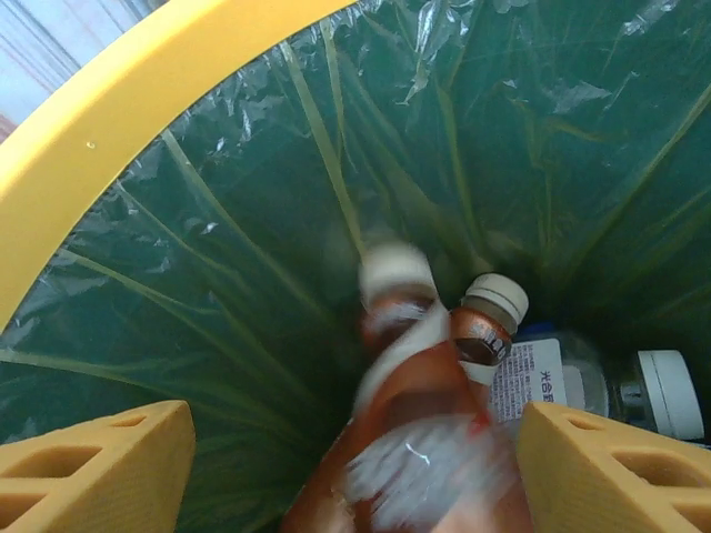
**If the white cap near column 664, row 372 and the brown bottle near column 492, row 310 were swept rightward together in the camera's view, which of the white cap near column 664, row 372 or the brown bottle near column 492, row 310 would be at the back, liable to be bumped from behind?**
the brown bottle

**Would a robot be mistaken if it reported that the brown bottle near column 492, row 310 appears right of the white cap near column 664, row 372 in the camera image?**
yes

